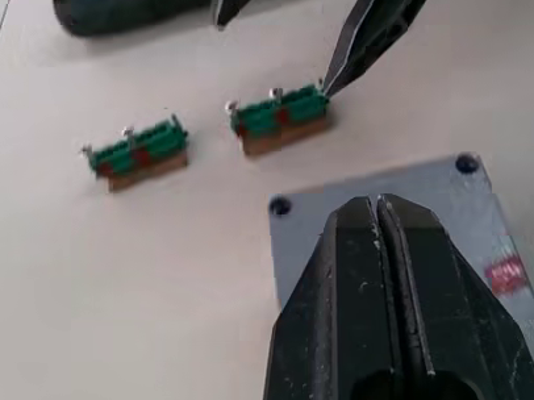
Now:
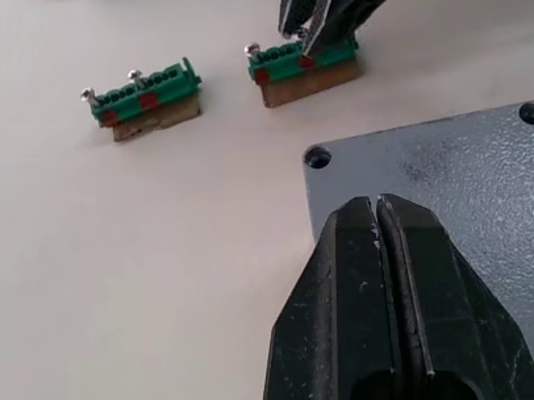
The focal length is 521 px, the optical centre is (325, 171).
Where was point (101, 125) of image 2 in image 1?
[98, 177]
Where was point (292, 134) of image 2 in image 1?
[267, 183]
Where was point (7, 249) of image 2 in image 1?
[9, 292]
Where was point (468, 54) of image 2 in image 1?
[427, 107]
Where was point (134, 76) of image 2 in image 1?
[128, 133]
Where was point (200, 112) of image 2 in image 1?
[187, 164]
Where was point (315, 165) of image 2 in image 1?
[278, 213]
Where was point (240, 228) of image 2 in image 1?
[219, 270]
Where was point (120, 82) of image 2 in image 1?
[114, 138]
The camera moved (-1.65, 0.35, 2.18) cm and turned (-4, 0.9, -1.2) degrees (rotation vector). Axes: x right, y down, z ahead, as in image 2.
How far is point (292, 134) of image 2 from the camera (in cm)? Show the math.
In image 1: (267, 183)
Lens distortion: small
Without the rotation = (267, 183) rotated by (4, -0.9, 1.2) degrees = (259, 145)
Shift in x = 259 - 292 = -33 px
Pixels from centre = 259 - 325 = -66 px
Depth = (focal length * move right - pixels from centre * move ahead) / shift = (521 * (-1.65) - (-66) * 2.18) / (-33) = (-859.65 - (-143.88)) / (-33) = -715.77 / (-33) = 21.7 cm
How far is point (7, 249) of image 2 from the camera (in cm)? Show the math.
In image 1: (9, 292)
Lens distortion: too large to triangulate
Estimated depth ~ 21.7 cm
